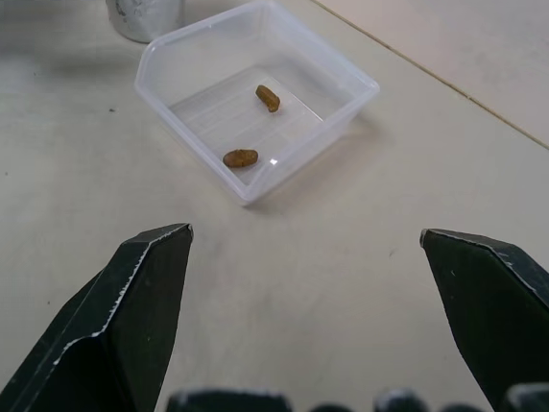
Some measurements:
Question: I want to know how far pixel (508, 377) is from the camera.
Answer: ~7.0 centimeters.

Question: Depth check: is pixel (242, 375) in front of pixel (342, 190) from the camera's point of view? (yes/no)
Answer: Yes.

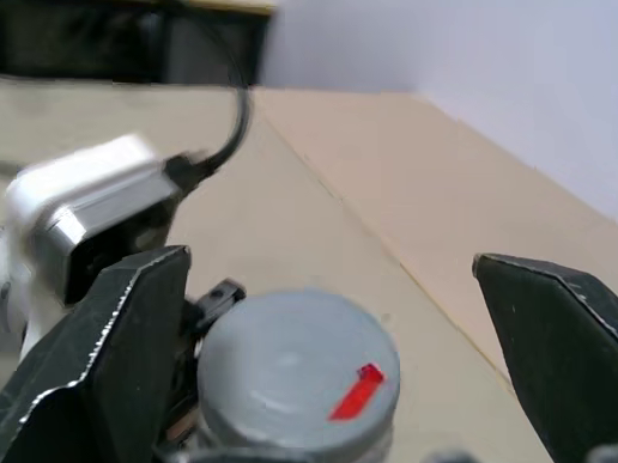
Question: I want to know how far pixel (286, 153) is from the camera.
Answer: ~58.8 centimeters.

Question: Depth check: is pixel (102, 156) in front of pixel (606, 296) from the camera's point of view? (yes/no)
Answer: No.

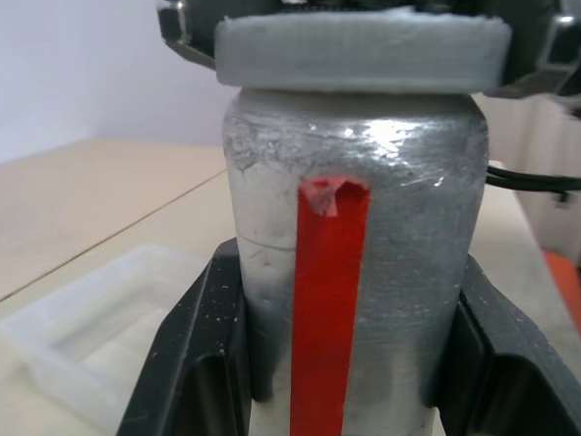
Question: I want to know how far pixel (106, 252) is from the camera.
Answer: ~31.6 centimeters.

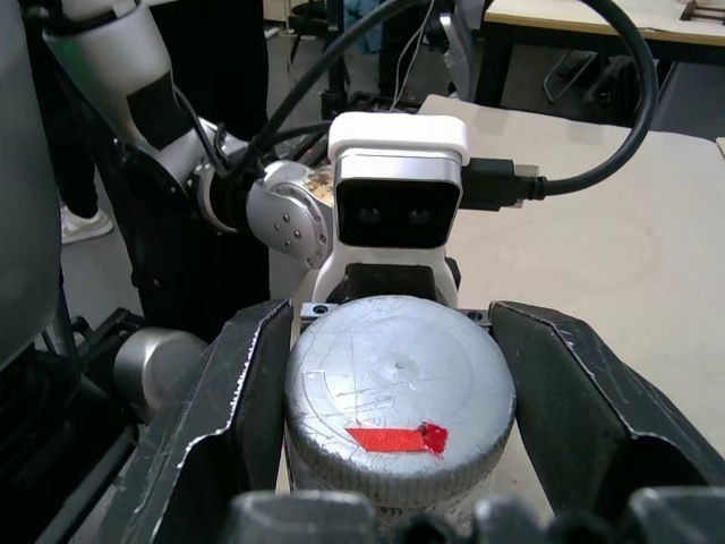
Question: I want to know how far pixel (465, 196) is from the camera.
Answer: ~16.3 centimeters.

